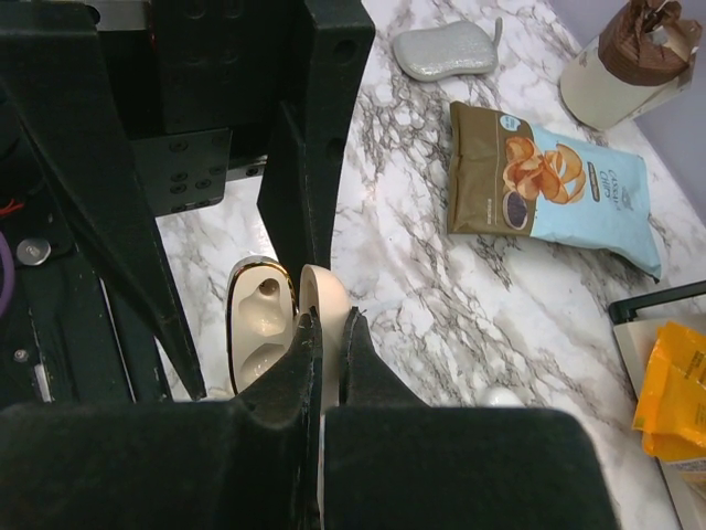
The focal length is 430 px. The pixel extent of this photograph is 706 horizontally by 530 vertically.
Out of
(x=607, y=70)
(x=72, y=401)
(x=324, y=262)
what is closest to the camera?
(x=324, y=262)

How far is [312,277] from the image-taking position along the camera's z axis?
0.145m

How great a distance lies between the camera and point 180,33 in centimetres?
11.5

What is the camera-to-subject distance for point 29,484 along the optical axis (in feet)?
0.101

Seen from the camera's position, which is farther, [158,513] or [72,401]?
[72,401]

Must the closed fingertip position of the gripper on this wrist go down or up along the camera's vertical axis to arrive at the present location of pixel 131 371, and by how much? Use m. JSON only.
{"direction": "down", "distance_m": 0.079}

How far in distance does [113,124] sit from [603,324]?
54.8cm

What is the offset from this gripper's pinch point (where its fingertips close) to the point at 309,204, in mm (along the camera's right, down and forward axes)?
(-10, -42, 5)

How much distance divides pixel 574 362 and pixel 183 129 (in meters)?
0.484

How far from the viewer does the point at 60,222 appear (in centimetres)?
43.3

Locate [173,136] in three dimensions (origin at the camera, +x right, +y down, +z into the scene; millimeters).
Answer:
(-62, -45, 147)

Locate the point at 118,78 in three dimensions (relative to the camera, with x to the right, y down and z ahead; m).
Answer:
(-0.074, -0.059, 0.134)

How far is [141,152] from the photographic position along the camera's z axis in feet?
0.485

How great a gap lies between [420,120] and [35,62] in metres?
0.524

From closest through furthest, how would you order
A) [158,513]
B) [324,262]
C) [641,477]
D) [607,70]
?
[158,513] < [324,262] < [641,477] < [607,70]

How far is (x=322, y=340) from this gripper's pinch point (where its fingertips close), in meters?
0.032

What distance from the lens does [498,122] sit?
1.788 ft

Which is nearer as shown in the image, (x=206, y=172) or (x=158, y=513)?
(x=158, y=513)

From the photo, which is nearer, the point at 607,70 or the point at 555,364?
the point at 555,364

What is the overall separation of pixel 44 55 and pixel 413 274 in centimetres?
42.4

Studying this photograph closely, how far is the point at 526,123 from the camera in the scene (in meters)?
0.551

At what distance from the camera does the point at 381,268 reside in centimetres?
48.7

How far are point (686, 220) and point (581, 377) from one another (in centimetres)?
29.8

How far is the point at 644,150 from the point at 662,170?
3.8cm

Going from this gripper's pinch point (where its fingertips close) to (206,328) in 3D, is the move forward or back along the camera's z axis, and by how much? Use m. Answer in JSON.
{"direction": "forward", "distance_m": 0.283}

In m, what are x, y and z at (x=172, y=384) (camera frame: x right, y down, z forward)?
(-0.174, 0.112, 0.410)

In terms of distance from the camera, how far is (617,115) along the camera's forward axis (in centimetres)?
58.6
